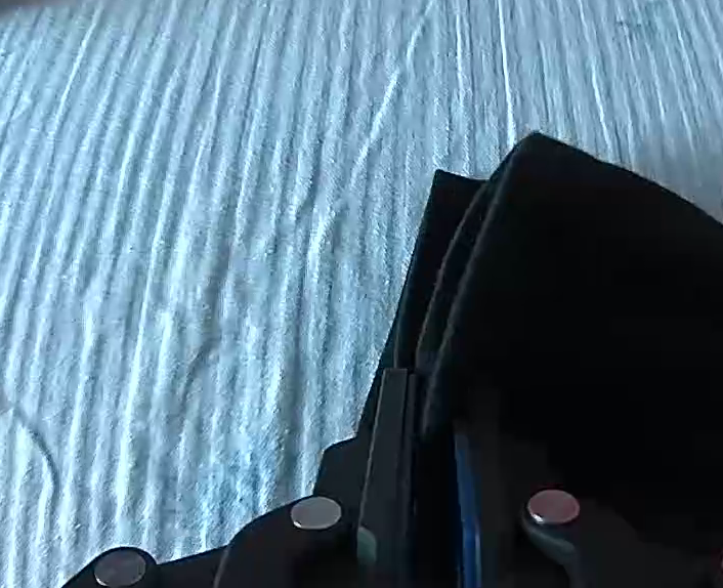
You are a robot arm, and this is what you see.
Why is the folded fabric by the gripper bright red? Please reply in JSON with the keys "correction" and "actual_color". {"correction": "The folded fabric is not bright red.", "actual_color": "black"}
What depth would a depth sensor at the camera report for the surface at x=411, y=42? Round it. 22 cm
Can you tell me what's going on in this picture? A dark gripper with round metallic fasteners is at a piece of folded black fabric, above a pale, ridged cloth surface.
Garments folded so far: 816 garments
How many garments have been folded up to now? So far, 816 garments have been folded.
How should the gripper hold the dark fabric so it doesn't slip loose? Pinch the folded layers firmly together.
